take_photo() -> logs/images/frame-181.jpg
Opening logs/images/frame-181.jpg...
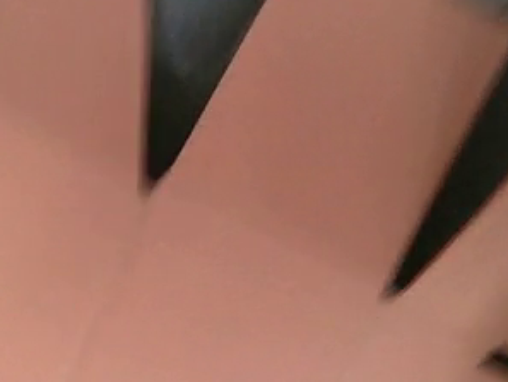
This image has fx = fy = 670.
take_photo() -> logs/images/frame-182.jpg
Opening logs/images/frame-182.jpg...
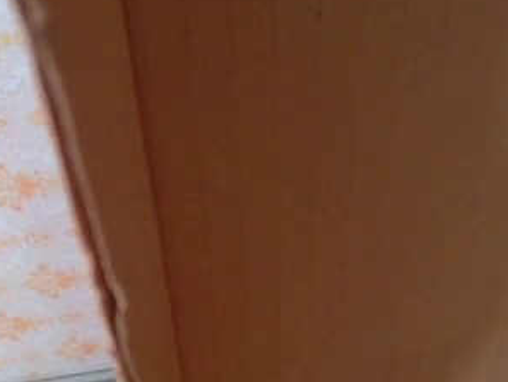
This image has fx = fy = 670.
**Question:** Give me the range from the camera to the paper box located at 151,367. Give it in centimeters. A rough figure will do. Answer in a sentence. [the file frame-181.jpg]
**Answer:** The range from the camera to the paper box located at 151,367 is 13 centimeters.

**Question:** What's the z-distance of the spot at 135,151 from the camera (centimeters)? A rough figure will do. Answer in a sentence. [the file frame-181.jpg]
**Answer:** Measured from the camera, the spot at 135,151 is 12 centimeters away.

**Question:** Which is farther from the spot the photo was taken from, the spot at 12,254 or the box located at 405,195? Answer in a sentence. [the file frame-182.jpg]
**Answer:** Comparing how far the spot at 12,254 and the box located at 405,195 are from the camera, the farther is the spot at 12,254.

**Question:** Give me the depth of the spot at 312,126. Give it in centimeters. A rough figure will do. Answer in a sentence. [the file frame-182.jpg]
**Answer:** As far as I can tell, the spot at 312,126 is 8 centimeters from the camera.

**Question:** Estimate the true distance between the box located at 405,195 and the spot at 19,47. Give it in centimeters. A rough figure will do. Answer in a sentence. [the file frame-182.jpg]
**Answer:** The Euclidean distance from the box located at 405,195 to the spot at 19,47 measures 42 centimeters.

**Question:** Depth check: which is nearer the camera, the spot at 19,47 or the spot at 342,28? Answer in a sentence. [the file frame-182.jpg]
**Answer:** Checking the spot at 19,47 against the spot at 342,28, the one with less depth is the spot at 342,28.

